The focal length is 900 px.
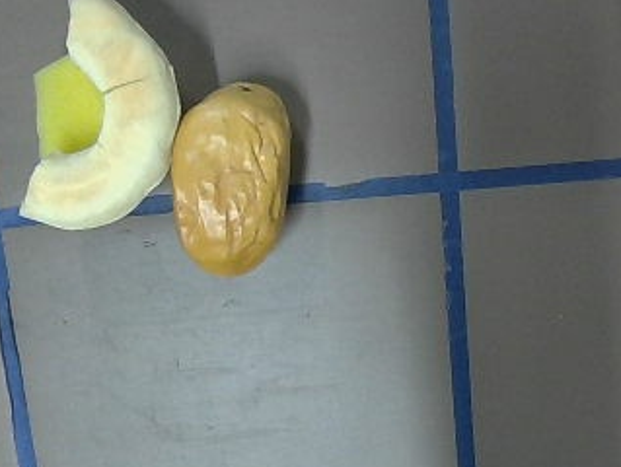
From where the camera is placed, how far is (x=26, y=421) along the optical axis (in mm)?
480

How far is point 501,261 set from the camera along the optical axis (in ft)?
1.490

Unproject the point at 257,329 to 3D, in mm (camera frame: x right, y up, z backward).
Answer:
(-27, -50, -467)

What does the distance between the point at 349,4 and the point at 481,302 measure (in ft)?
0.533

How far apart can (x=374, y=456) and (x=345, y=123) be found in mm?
174

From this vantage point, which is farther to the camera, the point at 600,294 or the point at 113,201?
the point at 600,294

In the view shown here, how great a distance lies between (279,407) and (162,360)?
0.215ft

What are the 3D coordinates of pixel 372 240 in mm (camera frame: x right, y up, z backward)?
(32, -4, -459)

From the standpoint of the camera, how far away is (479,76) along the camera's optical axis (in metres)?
0.447

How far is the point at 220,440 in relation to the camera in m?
0.474

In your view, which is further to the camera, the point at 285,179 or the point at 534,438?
the point at 534,438

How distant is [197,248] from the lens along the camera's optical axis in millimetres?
417

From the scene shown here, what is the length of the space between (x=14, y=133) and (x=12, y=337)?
105 mm

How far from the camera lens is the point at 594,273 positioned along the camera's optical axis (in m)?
0.451

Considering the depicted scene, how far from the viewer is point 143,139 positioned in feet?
1.321

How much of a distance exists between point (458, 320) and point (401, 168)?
8.3 centimetres

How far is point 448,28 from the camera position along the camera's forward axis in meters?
0.446

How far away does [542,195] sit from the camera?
0.450m

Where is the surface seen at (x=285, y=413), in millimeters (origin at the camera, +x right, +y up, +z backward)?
(-13, -95, -470)

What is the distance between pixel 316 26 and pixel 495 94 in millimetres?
94

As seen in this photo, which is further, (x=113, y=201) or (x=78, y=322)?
(x=78, y=322)
